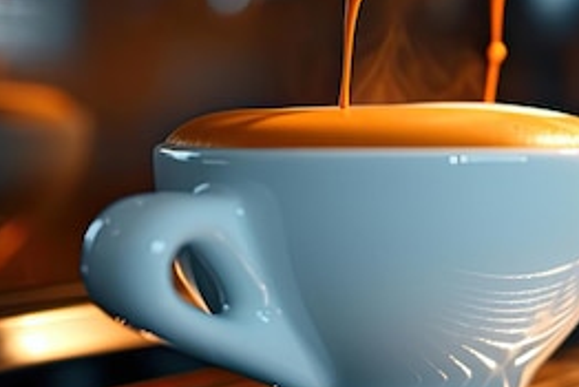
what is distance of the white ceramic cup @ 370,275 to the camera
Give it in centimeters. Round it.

About 33 cm from the camera.

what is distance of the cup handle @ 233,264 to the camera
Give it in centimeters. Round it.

About 34 cm from the camera.

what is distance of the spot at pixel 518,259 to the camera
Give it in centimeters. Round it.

About 34 cm from the camera.

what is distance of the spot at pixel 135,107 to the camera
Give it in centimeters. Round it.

About 42 cm from the camera.

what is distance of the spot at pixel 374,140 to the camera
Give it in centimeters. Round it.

About 34 cm from the camera.

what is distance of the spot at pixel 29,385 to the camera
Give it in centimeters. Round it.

About 38 cm from the camera.

